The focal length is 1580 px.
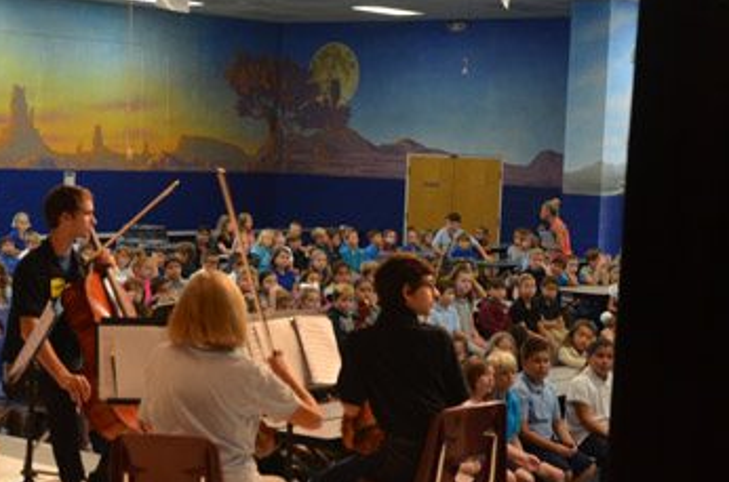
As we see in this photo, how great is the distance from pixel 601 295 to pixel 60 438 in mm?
8975

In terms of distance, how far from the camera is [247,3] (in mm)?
23041

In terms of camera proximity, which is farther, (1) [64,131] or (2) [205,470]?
(1) [64,131]

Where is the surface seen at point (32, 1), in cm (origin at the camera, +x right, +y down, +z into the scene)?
(-478, -346, 2261)

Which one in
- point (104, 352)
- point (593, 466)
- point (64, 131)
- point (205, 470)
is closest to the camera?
point (205, 470)

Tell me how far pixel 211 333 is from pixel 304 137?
21.6 metres

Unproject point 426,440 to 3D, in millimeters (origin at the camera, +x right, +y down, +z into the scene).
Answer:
(208, 672, 5286)

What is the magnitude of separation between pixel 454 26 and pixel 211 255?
846 cm

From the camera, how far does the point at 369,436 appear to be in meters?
5.58

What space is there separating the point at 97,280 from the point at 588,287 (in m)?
10.3

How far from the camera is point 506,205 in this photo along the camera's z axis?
76.9 ft

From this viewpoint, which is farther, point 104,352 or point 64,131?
point 64,131

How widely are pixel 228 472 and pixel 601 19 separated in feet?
53.7

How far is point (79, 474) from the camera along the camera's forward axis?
247 inches

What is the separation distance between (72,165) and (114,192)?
94cm

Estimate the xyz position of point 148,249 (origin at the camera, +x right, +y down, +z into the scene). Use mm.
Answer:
(-2403, 93, 17470)

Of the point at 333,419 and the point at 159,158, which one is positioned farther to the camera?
the point at 159,158

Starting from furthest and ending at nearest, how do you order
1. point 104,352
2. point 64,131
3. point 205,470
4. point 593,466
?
point 64,131 > point 593,466 > point 104,352 > point 205,470

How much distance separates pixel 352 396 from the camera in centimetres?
553

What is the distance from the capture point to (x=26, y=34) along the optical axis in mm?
22578

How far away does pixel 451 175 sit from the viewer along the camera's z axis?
24116 mm

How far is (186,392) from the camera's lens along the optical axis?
4.81 meters

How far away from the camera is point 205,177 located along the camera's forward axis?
2561 cm
